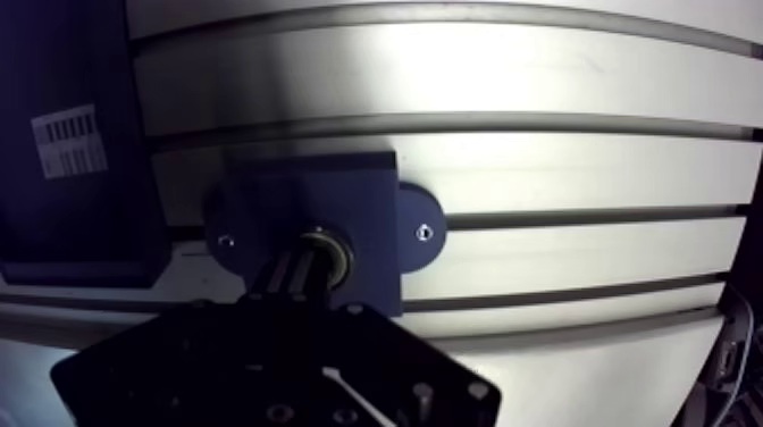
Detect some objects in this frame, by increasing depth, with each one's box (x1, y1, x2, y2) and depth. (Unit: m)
metal ring: [301, 227, 353, 288], 0.181 m
blue mounting block: [204, 152, 446, 316], 0.182 m

